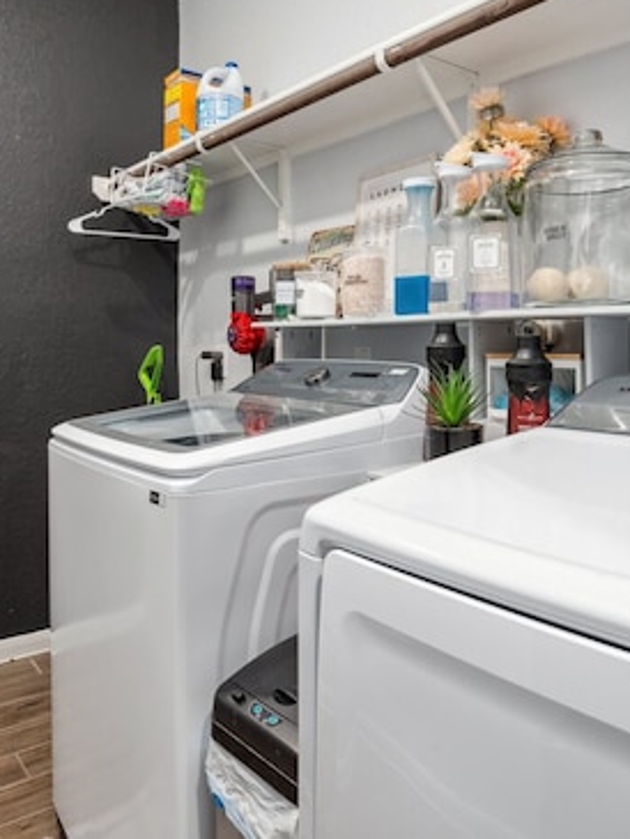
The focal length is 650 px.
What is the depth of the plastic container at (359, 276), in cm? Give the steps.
Endpoints: (363, 245), (361, 318)
Real size ≈ 18.7 cm
Apparent size = √((363 - 361)² + (318 - 245)²) = 73 px
Depth = focal length · real size / apparent size = 650 · 18.7 / 73 = 166.5 cm
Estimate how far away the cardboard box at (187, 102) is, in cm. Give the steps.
Endpoints: (162, 136), (251, 89)
Real size ≈ 37.1 cm
Apparent size = √((251 - 162)² + (136 - 89)²) = 101 px
Depth = focal length · real size / apparent size = 650 · 37.1 / 101 = 238.8 cm
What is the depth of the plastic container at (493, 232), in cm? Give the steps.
Endpoints: (490, 153), (490, 311)
Real size ≈ 32.6 cm
Apparent size = 311 - 153 = 158 px
Depth = focal length · real size / apparent size = 650 · 32.6 / 158 = 134.1 cm
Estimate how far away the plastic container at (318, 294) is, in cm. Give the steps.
Endpoints: (316, 269), (316, 319)
Real size ≈ 13.7 cm
Apparent size = 319 - 269 = 50 px
Depth = focal length · real size / apparent size = 650 · 13.7 / 50 = 178.1 cm
